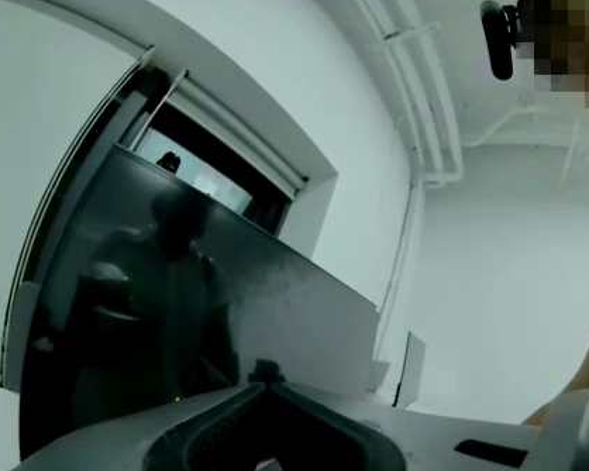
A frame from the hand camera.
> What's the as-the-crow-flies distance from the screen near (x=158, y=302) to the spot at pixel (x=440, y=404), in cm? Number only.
196.1
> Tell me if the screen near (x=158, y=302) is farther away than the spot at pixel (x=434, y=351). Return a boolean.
false
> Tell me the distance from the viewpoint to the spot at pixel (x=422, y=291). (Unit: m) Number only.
1.713
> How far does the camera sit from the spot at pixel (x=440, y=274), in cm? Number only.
169.5
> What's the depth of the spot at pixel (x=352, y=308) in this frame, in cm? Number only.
41.8
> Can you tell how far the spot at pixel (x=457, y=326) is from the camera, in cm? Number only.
140.5
